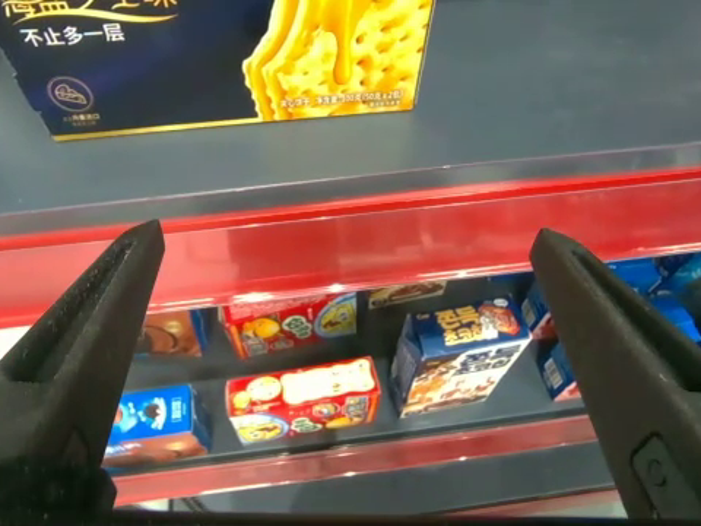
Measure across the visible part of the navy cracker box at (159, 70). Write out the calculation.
Actual size ≈ 15.3 cm
Edge pixels: (16, 70), (419, 70)
Size in pixels = 419 - 16 = 403 px
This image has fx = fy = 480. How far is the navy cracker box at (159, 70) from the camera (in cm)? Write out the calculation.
Distance = focal length · actual size / size in pixels = 480 · 15.3 / 403 = 18.2 cm
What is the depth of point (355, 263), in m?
0.199
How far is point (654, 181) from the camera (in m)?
0.194
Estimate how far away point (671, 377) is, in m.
0.081
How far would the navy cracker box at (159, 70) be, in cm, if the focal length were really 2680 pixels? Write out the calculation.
Distance = focal length · actual size / size in pixels = 2680 · 15.3 / 403 = 101.7 cm
